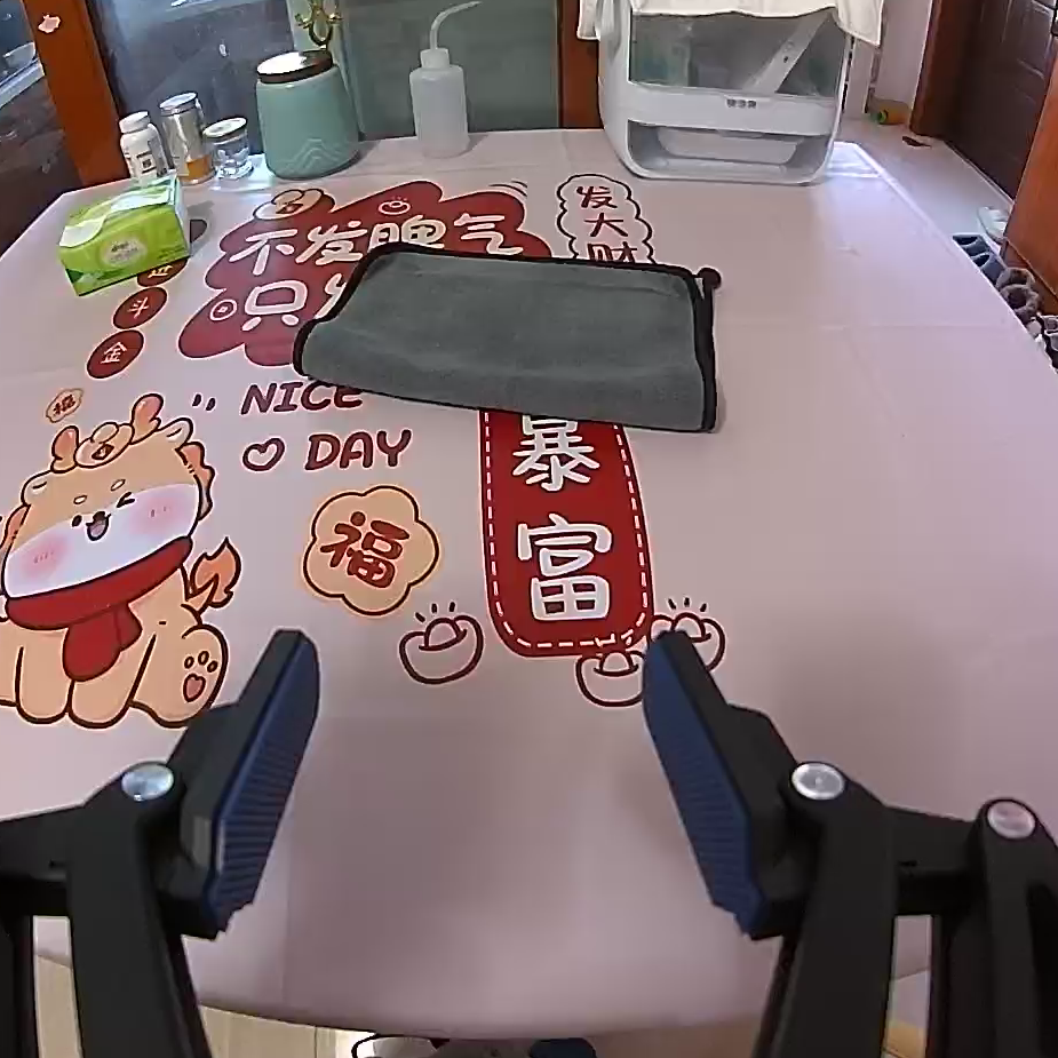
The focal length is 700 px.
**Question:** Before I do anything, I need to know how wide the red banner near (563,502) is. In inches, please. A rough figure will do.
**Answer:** About 4 in

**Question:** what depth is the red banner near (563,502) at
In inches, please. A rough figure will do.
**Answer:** About 17 in

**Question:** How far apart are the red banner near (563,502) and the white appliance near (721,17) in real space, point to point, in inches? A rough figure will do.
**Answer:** About 21 in

